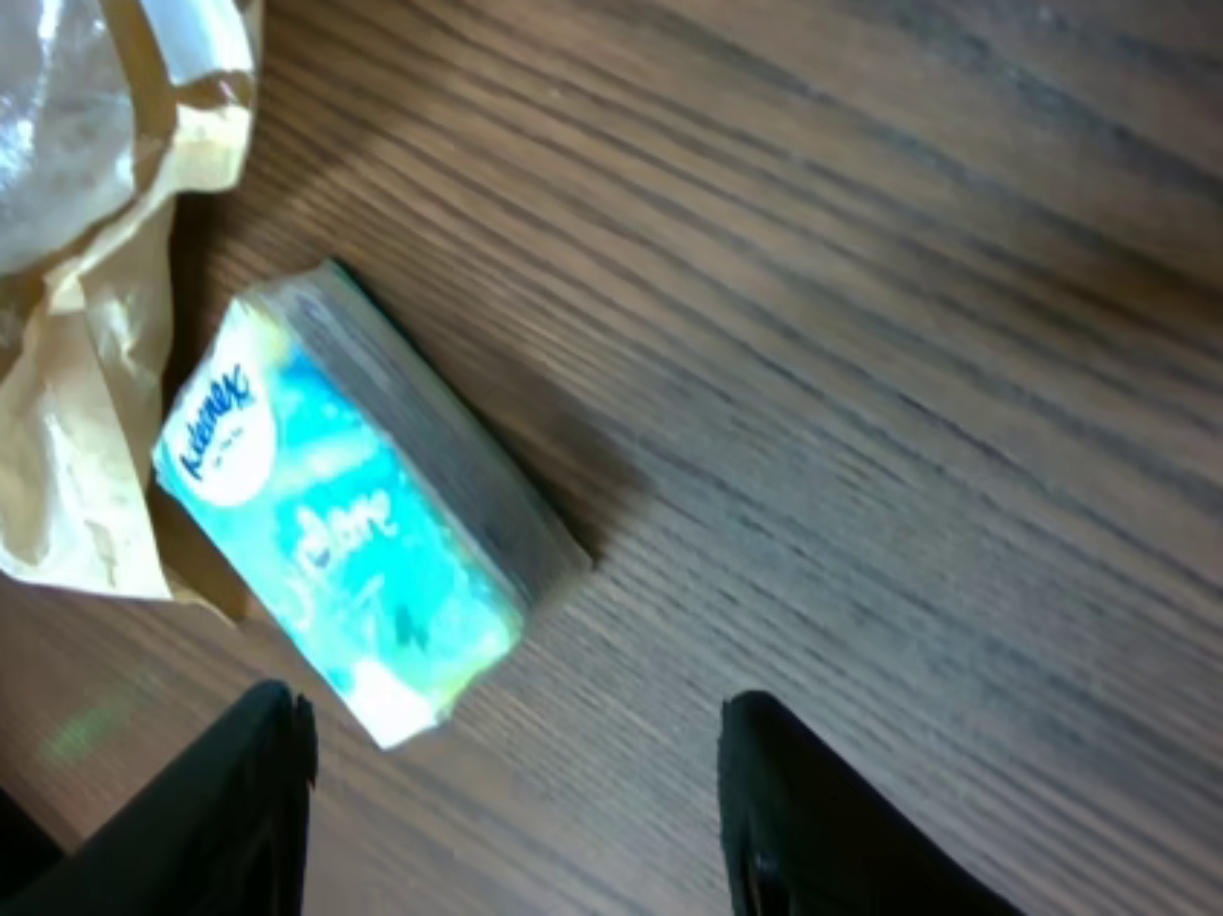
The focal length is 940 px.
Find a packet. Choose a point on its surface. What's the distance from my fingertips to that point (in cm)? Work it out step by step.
Where the fingertips would meet: pixel (536, 735), depth ≈ 9.5 cm
Packet: pixel (388, 536), depth ≈ 15.3 cm
Ahead = object depth - fingertip depth = 15.3 - 9.5 = 5.8 cm
Right of the fingertips ≈ -2.4 cm
Down from the fingertips ≈ -1.1 cm
Straight-line distance = √(ahead² + right² + down²) = √(5.8² + (-2.4)² + (-1.1)²) = 6.4 cm
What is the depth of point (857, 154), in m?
0.12
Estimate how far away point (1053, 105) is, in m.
0.11
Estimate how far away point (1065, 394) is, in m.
0.12
